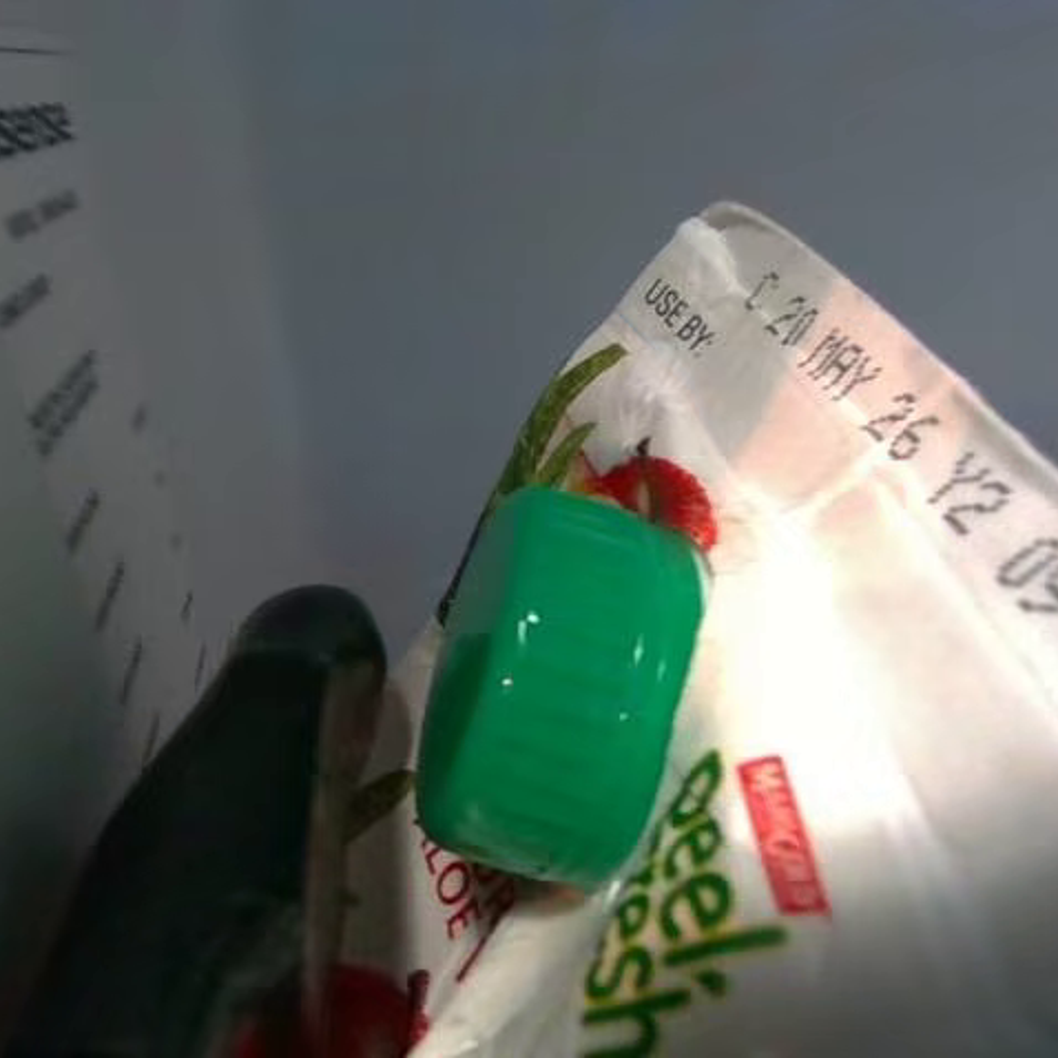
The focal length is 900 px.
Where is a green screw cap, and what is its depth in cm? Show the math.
Location: (558, 682)
Edge pixels: (509, 872), (605, 502)
Size in the image = √((605 - 509)² + (872 - 502)²) = 382 px
Actual size ≈ 2.8 cm
Distance = focal length × actual size / size in the image = 900 × 2.8 / 382 = 6.6 cm
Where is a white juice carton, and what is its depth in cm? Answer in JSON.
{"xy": [806, 724], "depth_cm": 6.3}
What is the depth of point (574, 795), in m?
0.060
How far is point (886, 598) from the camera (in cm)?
6.3
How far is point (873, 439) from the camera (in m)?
0.067
